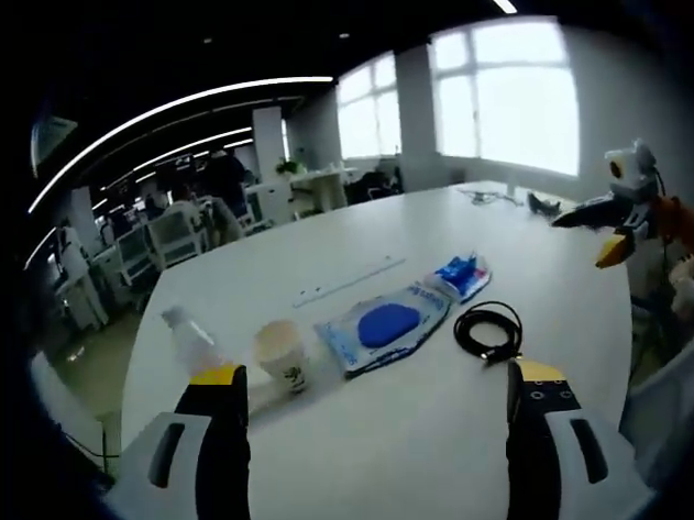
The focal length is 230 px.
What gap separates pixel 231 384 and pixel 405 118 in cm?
339.6

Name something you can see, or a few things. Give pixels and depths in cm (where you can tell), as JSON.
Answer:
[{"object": "coiled black cable", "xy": [487, 330]}, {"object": "clear plastic bottle", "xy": [189, 333]}, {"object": "white table", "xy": [359, 438], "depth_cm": 20.5}, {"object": "thin white strip", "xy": [348, 281], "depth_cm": 50.7}, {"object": "paper cup", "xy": [282, 354], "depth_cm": 24.0}]

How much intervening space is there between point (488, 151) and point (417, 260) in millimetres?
2263

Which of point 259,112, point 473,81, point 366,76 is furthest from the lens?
point 259,112

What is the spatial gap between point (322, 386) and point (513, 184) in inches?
68.51

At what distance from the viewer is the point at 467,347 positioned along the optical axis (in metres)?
0.287

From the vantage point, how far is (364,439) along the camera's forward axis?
202 millimetres

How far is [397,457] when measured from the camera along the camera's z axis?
0.572 ft

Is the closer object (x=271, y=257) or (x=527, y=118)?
(x=271, y=257)

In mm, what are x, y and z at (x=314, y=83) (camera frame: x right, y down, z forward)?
(-859, -4006, 4140)

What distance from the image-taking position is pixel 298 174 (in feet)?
10.987

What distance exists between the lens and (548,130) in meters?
1.281

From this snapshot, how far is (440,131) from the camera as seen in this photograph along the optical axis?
2376mm

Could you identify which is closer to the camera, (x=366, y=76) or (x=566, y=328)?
(x=566, y=328)

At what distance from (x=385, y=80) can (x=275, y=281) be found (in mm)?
3599

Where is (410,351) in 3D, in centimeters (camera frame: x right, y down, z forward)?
(9.0, 13.1, 30.7)

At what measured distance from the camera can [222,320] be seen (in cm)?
43.3

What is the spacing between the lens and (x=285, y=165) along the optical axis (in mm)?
3266
